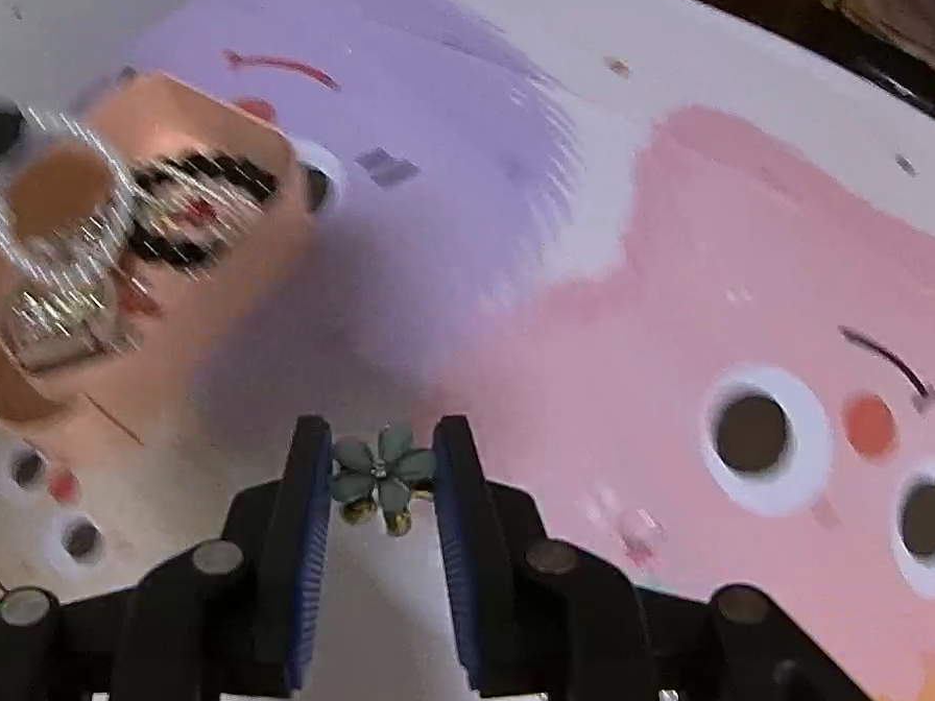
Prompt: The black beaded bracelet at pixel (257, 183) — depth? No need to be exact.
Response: 31 centimetres

